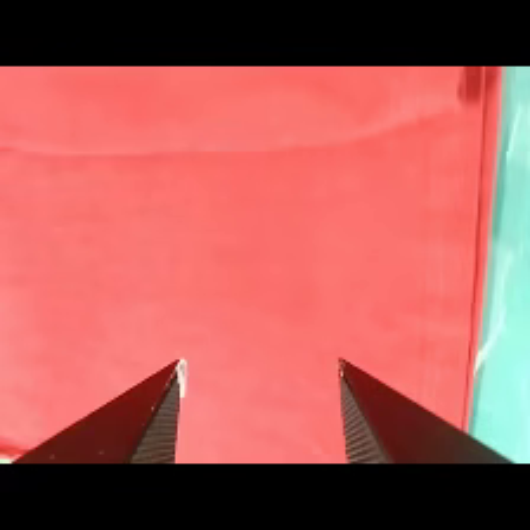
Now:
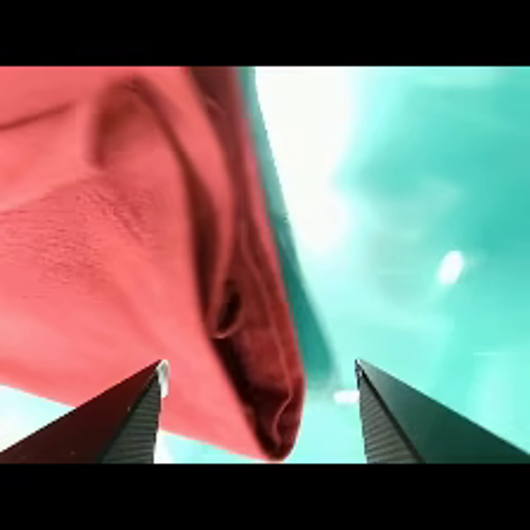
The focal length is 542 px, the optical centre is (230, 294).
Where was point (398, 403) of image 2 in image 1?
on the gripper
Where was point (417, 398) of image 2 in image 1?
on the gripper
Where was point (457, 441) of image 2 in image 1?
on the gripper
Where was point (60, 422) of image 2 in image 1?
on the gripper
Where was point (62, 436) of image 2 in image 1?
on the gripper
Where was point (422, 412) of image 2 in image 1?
on the gripper
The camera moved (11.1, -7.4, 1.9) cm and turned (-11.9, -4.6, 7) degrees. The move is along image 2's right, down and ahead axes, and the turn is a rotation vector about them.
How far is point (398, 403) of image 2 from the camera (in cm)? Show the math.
In image 1: it moves with the camera, so can't triangulate
Estimated depth ≈ 14.1 cm
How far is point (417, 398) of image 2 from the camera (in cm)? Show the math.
In image 1: it moves with the camera, so can't triangulate
Estimated depth ≈ 14.0 cm
